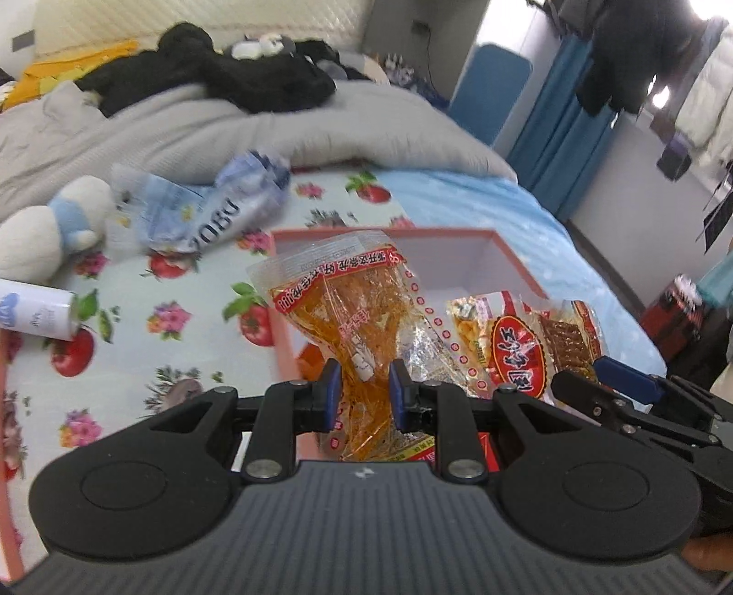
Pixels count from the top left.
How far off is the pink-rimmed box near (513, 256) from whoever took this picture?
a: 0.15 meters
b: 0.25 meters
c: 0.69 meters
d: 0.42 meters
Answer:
d
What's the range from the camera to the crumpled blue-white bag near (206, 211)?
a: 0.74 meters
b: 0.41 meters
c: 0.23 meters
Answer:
b
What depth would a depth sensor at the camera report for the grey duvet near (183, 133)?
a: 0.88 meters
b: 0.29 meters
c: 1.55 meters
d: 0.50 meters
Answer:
d
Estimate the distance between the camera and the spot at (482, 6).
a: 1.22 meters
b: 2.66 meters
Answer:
a
